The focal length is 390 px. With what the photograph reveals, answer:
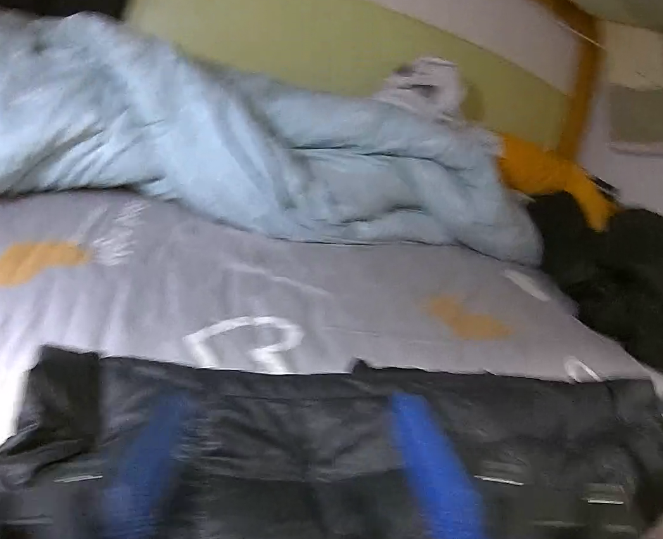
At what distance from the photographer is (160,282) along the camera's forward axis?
41.5cm

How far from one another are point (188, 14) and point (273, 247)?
2.236 feet

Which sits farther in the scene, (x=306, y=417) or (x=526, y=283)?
(x=526, y=283)

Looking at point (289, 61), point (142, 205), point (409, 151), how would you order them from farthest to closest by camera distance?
point (289, 61) > point (409, 151) > point (142, 205)

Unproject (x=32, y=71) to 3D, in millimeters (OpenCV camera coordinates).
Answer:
(-466, -334, 430)

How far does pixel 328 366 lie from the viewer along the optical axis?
14.71 inches

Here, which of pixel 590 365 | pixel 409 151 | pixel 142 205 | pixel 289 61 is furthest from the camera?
pixel 289 61

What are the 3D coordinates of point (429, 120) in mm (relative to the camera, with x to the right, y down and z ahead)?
(198, -295, 721)

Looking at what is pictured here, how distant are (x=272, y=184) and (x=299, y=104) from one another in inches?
7.62

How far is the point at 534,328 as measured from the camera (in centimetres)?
57.2

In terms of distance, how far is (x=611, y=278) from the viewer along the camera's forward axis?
0.621 meters

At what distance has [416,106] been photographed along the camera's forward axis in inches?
34.71

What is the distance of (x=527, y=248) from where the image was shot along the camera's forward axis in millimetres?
848

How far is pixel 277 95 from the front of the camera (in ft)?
2.197

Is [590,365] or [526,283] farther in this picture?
[526,283]

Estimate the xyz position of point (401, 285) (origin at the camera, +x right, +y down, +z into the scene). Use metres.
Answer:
(0.106, 0.023, 0.582)

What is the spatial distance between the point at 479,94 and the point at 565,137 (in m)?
0.426

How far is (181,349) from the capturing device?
0.331 meters

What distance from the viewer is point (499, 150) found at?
3.242ft

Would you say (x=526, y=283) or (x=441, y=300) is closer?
(x=441, y=300)

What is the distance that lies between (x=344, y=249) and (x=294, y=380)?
17.49 inches

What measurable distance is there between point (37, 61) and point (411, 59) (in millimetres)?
915

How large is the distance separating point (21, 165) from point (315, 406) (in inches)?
21.67
